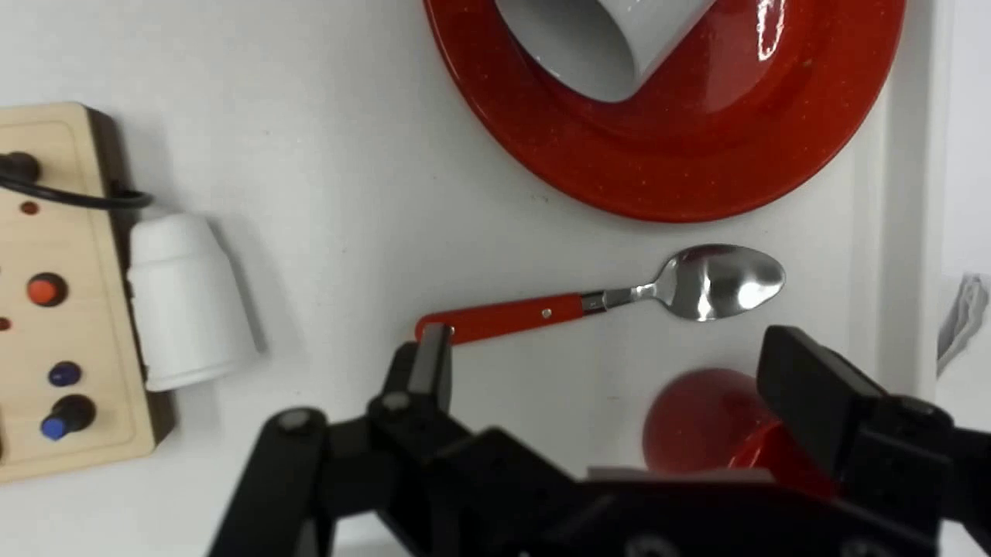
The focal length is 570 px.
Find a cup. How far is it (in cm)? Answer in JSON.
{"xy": [635, 25], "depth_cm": 20.6}
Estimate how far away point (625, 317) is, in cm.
30.4
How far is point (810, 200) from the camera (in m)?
0.32
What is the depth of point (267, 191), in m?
0.27
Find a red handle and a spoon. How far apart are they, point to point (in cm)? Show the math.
Red handle: at (483, 322), depth ~ 28.2 cm
Spoon: at (721, 279), depth ~ 30.9 cm
Difference across the image ~ 13.0 cm
Depth difference = 30.9 - 28.2 = 2.7 cm
Total distance = sqrt(difference across the image**2 + depth difference**2) = sqrt(13.0**2 + 2.7**2) = 13.3 cm
